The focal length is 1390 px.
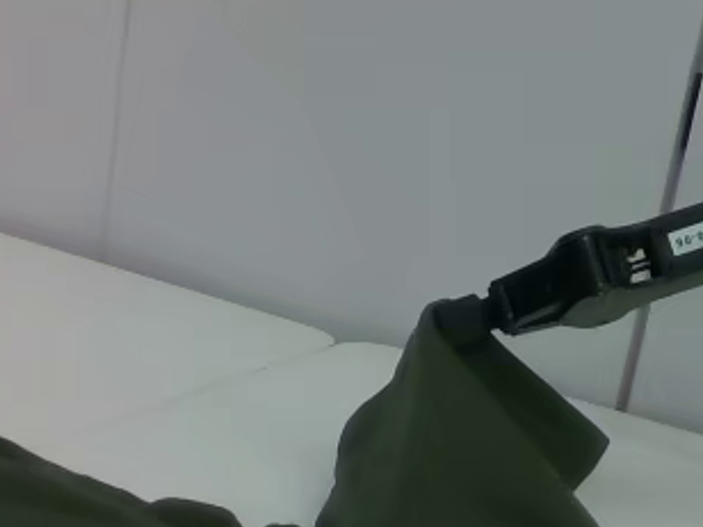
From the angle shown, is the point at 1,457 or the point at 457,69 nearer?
the point at 1,457

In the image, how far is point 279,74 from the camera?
0.914 meters

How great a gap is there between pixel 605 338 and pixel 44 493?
1.313 ft

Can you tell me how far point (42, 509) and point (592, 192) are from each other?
1.358 ft

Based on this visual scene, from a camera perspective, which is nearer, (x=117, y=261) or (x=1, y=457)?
(x=1, y=457)

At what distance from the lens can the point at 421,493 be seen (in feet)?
1.755

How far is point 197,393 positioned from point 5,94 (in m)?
0.372

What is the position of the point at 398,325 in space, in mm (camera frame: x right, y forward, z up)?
(30, 900, -40)

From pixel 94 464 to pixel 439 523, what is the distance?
0.171 metres

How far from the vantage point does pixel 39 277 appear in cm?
91.5

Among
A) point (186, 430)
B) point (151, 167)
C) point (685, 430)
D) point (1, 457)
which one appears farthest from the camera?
point (151, 167)

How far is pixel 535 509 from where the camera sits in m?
0.517

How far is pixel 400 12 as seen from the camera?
2.852 ft

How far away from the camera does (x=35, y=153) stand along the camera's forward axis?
1.010 metres

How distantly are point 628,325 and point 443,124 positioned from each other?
0.554ft

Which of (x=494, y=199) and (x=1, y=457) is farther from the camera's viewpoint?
(x=494, y=199)

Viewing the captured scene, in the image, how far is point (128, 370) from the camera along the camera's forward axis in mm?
755

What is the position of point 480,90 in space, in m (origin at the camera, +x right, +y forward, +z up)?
(0.078, 0.852, 0.105)

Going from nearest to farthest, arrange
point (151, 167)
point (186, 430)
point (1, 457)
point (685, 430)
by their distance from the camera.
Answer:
point (1, 457) → point (186, 430) → point (685, 430) → point (151, 167)

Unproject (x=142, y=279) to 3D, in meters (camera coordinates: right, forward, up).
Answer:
(-0.143, 0.966, -0.012)

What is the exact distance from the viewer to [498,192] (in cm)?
85.7

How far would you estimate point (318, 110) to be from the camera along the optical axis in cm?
90.5

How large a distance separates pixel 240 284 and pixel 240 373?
0.174 meters
